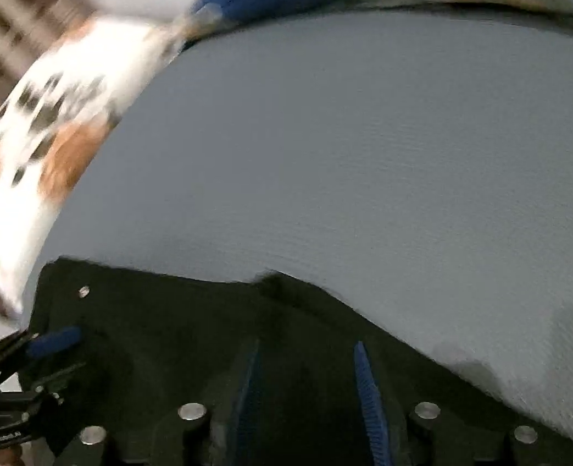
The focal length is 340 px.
<question>how far away is the point at x=162, y=66 from the camera in this shot</question>
<answer>0.558 metres</answer>
<question>How much farther from the viewer is the point at x=526, y=120 than the point at x=437, y=408?</question>
<answer>0.117 metres</answer>
<question>How far does the point at x=411, y=285 lie from the point of view of this shot?</question>
<answer>0.181 metres</answer>
<question>How far away does the point at x=217, y=145 sit from the point where this was shot?</question>
<answer>0.336 metres</answer>
<question>Which is nearest the camera out of the point at x=454, y=422 and the point at x=473, y=223?</question>
<answer>the point at x=454, y=422</answer>
